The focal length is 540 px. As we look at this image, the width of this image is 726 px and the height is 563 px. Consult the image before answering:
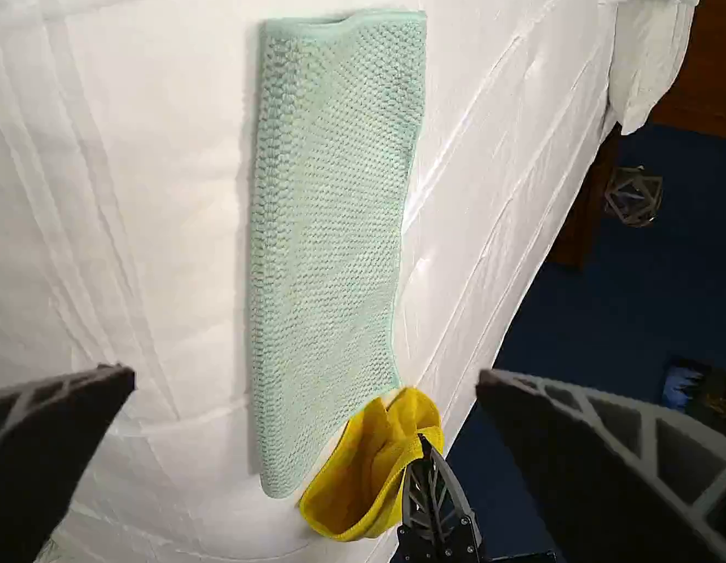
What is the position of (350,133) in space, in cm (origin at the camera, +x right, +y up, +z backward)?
(-0.4, 7.3, -26.1)

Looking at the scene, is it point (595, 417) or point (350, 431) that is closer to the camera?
point (595, 417)

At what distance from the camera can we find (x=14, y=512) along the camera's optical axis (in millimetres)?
73

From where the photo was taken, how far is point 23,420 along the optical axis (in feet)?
0.245

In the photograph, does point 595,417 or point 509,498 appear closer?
point 595,417

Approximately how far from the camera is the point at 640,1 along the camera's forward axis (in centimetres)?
118.6

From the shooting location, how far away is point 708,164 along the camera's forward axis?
2054 millimetres

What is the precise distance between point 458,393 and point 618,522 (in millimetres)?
807

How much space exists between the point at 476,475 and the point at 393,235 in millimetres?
1514

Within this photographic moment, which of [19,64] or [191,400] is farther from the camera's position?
[191,400]

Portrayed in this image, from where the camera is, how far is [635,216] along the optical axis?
7.161ft

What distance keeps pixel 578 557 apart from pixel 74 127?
0.581 ft

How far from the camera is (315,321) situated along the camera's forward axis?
0.301 metres

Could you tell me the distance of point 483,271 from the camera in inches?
29.60

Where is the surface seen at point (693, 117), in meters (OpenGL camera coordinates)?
(1.280, 0.610, -1.971)

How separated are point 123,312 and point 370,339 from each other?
0.195 m

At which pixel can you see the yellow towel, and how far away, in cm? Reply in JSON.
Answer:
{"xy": [358, 496], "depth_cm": 43.9}

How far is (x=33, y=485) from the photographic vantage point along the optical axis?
0.077 m
